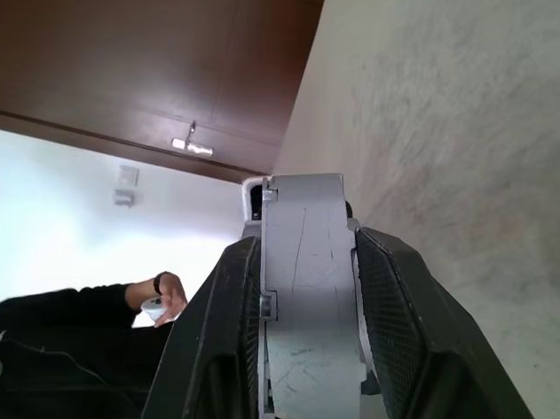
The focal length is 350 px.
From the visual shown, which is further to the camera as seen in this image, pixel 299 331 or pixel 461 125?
pixel 461 125

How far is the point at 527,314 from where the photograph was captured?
5.97 inches

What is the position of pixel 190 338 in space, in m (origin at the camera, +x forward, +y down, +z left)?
(0.063, 0.023, 0.016)

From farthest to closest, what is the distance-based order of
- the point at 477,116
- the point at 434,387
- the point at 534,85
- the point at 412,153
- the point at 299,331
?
the point at 412,153, the point at 477,116, the point at 534,85, the point at 299,331, the point at 434,387

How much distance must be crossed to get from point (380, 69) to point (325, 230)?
32.4 cm

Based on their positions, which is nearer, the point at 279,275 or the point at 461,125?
the point at 279,275

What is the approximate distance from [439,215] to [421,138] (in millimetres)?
69

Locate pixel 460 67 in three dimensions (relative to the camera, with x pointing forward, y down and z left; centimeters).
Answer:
(23.9, -9.8, -12.4)

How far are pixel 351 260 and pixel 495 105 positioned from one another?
6.65 inches

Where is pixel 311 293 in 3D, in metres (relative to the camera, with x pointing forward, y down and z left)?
(0.090, 0.022, -0.008)

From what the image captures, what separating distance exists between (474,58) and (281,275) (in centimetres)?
21.8

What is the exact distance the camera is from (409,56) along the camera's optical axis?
31.1 centimetres

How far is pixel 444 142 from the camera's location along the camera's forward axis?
0.24m

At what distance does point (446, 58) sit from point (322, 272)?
23.7 centimetres

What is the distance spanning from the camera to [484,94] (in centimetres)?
21.3

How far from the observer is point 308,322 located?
8.9 centimetres

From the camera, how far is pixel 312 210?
10.1cm

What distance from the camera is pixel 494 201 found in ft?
0.62

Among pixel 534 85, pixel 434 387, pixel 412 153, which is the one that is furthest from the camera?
pixel 412 153

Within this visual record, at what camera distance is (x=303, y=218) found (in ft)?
0.33

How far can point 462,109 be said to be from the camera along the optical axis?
0.23 metres

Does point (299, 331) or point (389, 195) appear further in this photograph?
point (389, 195)

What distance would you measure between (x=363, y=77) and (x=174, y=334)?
409mm
